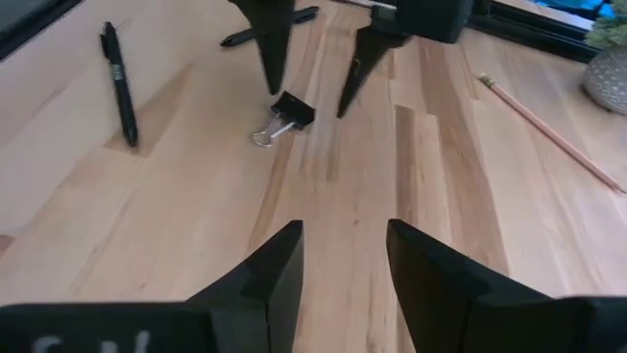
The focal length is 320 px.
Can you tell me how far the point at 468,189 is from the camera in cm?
26.6

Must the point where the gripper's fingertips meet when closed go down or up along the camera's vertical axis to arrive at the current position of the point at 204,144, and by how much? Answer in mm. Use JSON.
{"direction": "up", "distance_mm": 42}

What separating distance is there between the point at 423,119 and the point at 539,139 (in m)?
0.133

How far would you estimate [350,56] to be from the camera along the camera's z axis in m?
0.344

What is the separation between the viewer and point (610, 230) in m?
0.274

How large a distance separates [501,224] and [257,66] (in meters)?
0.253

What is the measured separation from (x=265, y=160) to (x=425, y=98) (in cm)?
18.9

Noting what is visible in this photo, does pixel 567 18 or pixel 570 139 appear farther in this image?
pixel 567 18

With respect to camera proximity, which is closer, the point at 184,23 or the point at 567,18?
the point at 184,23

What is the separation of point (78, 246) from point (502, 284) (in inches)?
8.01

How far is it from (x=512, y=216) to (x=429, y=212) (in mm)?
77

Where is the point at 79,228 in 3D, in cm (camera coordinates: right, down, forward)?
(-13.7, 3.0, 17.9)

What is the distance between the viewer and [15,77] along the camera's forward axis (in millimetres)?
229

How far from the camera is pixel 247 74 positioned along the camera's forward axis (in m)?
0.289

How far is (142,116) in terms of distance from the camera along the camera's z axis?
23.5cm

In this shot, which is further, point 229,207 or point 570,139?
point 570,139

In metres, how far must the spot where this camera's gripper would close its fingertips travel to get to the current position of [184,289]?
0.115

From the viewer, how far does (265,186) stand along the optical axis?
0.733ft

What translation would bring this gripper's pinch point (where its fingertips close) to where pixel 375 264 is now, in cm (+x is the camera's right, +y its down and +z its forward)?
(2.6, 3.9, 9.8)

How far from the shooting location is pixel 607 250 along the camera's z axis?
0.260 m

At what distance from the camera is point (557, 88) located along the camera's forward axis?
40.6 centimetres

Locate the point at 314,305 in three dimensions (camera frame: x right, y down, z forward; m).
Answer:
(-0.003, 0.075, 0.184)

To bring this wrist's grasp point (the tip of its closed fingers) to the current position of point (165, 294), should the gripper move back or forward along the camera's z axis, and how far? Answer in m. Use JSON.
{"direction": "forward", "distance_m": 0.060}

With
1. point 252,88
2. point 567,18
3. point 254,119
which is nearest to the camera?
point 254,119

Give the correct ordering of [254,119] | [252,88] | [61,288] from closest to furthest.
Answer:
1. [61,288]
2. [254,119]
3. [252,88]

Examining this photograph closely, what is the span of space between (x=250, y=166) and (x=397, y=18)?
14.0cm

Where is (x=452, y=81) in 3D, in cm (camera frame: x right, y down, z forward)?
(15.0, -10.7, 35.9)
